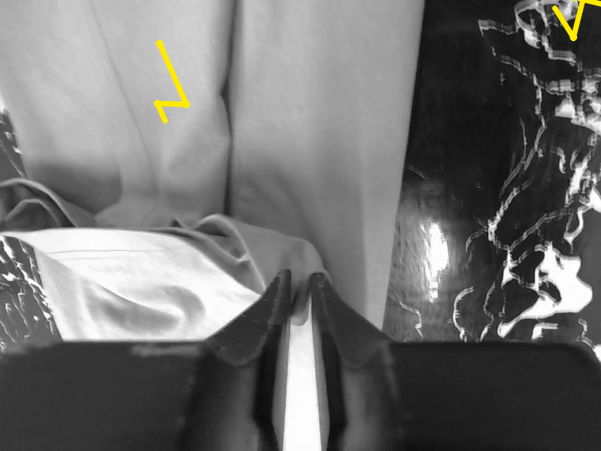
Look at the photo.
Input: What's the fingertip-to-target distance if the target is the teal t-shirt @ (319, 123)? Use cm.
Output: approximately 8 centimetres
